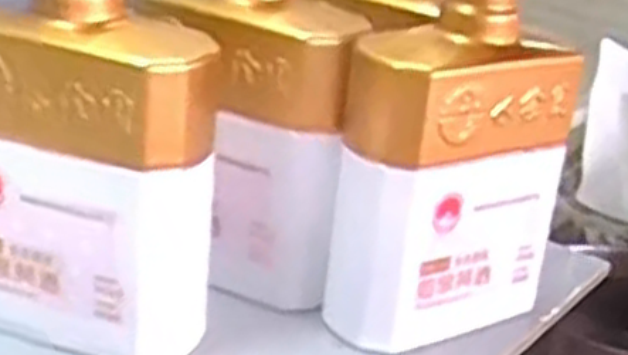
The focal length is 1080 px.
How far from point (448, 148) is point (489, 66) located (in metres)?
0.038

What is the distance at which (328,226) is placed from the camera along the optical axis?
1.581 ft

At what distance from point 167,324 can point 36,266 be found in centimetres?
5.9

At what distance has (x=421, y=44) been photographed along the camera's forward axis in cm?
45.8

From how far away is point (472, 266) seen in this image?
0.488 m

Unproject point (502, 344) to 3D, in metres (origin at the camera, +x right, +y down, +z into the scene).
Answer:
(0.090, 0.080, 0.512)

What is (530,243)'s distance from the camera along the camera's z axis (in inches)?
19.96

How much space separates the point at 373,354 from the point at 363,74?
0.406ft

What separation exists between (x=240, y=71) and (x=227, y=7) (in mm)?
30

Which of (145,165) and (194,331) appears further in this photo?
(194,331)

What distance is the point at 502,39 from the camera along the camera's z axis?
0.464 metres

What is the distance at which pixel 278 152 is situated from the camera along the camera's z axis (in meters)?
0.483

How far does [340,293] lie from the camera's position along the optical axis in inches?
19.15

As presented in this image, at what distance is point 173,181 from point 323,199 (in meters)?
0.079

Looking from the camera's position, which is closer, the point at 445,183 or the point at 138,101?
the point at 138,101

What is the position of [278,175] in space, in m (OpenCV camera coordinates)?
(-0.016, -0.001, 0.486)

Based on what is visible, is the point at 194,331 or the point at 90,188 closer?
the point at 90,188

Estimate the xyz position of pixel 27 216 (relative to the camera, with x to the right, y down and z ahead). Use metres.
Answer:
(-0.115, 0.016, 0.445)

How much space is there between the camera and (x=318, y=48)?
460 millimetres

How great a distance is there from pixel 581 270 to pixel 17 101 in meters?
0.311

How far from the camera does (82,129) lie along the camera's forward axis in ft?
1.381
